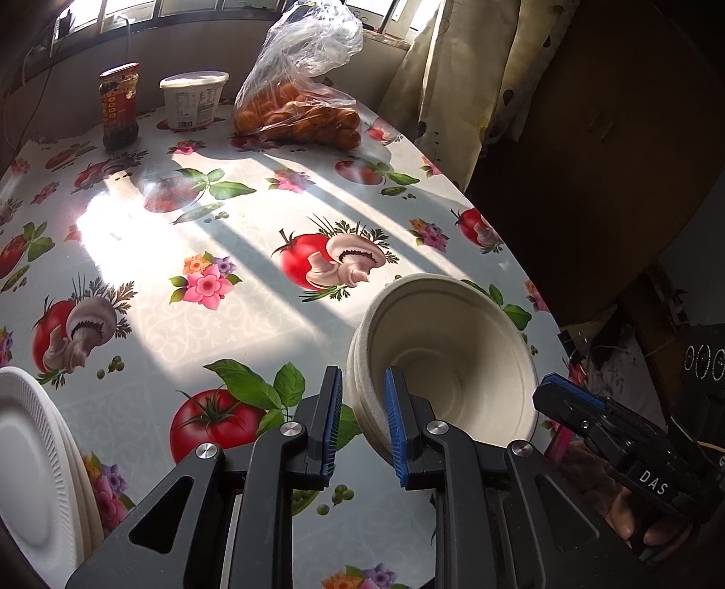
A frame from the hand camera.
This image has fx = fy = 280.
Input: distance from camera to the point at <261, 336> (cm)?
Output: 18.6
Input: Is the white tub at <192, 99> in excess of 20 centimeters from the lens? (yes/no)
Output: yes
